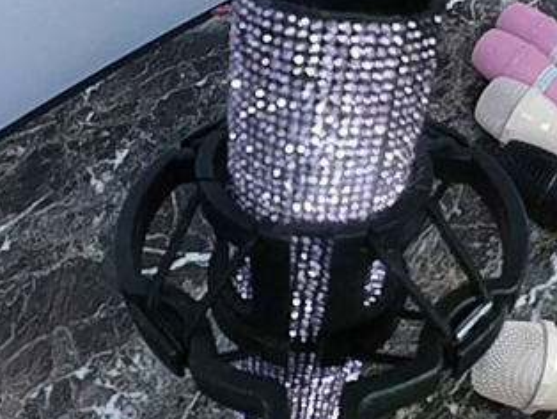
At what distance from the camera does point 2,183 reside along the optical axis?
0.42 m

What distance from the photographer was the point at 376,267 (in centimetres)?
12.5

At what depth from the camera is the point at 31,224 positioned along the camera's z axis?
0.39 m

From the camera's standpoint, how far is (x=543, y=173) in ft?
1.15

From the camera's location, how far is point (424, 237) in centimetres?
37.7

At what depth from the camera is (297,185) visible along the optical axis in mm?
112

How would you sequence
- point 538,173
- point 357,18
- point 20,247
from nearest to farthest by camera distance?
point 357,18, point 538,173, point 20,247

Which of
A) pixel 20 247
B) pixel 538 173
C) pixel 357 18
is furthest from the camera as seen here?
pixel 20 247

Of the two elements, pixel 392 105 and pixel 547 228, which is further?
pixel 547 228

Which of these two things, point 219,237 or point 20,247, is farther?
point 20,247

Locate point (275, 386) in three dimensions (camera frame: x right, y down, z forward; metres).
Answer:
(-0.001, 0.033, 0.112)

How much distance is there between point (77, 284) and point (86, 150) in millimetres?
117

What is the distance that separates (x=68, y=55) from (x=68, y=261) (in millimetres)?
202

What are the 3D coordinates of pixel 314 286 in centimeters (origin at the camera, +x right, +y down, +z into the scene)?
(0.7, 1.5, 11.9)

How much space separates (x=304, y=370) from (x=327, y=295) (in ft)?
0.06

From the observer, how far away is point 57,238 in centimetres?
38.6

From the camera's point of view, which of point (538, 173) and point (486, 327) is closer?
point (486, 327)

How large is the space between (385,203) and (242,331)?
1.61 inches

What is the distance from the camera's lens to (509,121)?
38.8 cm

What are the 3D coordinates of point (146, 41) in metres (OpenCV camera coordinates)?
(-0.125, -0.152, 0.541)

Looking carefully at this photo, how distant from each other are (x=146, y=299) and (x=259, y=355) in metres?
0.03

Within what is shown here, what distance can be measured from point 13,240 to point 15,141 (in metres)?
0.10

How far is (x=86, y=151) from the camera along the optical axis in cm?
43.5
